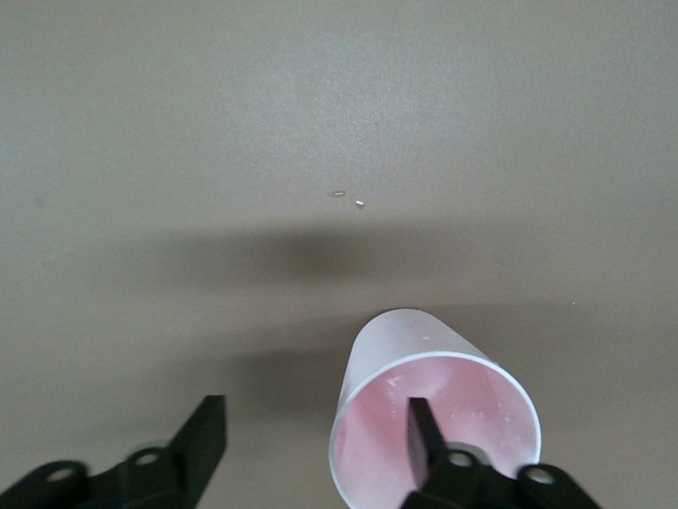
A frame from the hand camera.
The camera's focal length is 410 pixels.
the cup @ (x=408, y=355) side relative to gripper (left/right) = Right.
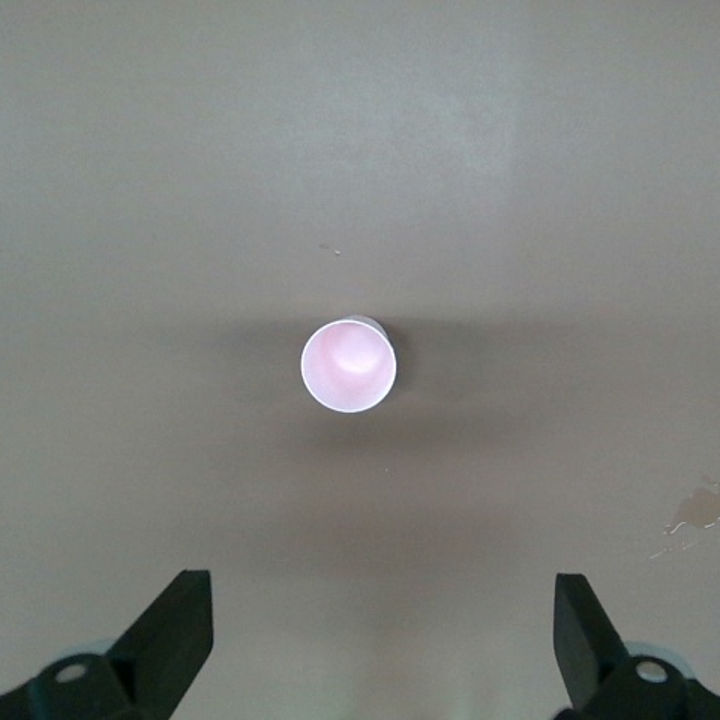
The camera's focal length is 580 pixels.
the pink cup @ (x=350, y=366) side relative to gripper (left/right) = Left.
